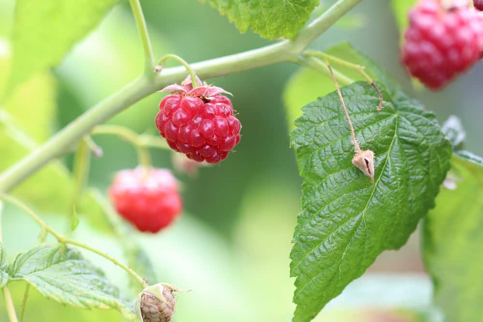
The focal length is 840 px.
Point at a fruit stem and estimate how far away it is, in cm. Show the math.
Location: (346, 111)
Edges: (325, 61), (359, 151)
Size in pixels = √((359 - 325)² + (151 - 61)²) = 96 px
True size ≈ 2.0 cm
Distance = focal length · true size / size in pixels = 840 · 2.0 / 96 = 17.5 cm
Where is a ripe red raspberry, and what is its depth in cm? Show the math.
Location: (198, 121)
Edges: (163, 91), (230, 149)
Size in pixels = √((230 - 163)² + (149 - 91)²) = 89 px
True size ≈ 1.9 cm
Distance = focal length · true size / size in pixels = 840 · 1.9 / 89 = 17.9 cm
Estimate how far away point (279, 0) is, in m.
0.177
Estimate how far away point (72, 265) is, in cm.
18.2
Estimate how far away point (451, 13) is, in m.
0.256
